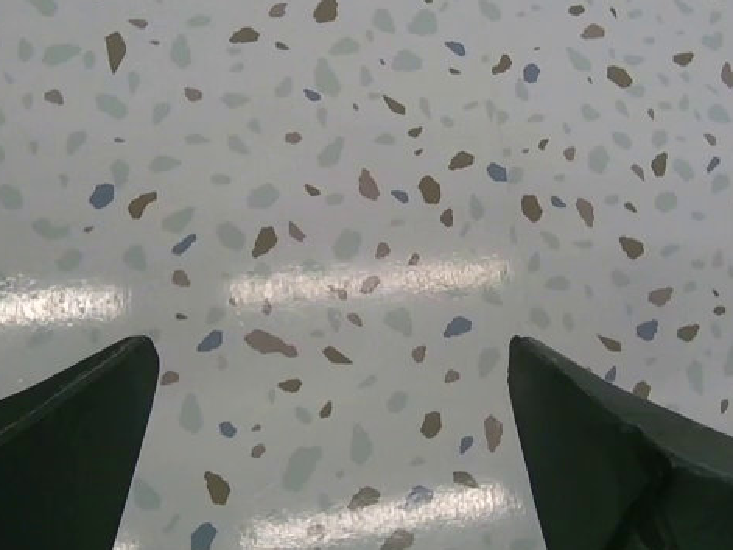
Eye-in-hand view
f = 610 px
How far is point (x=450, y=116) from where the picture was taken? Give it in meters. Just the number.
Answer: 0.400
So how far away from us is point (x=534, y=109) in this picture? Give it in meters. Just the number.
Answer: 0.416
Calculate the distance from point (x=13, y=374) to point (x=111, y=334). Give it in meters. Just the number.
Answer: 0.052
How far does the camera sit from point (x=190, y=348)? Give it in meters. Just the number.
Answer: 0.340
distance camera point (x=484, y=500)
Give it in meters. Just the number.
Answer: 0.363
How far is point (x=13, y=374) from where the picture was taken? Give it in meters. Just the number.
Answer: 0.318
